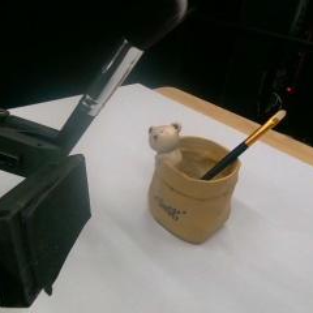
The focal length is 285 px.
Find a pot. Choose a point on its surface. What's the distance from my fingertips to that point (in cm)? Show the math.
Where the fingertips would meet: pixel (210, 172), depth ≈ 11.2 cm
Pot: pixel (193, 201), depth ≈ 24.2 cm
Forward = object depth - fingertip depth = 24.2 - 11.2 = 13.0 cm
Right of the fingertips ≈ -0.4 cm
Down from the fingertips ≈ 3.2 cm
Straight-line distance = √(forward² + right² + down²) = √(13.0² + (-0.4)² + 3.2²) = 13.4 cm
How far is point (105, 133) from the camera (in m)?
0.431
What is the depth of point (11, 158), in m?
0.158
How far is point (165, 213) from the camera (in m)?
0.267
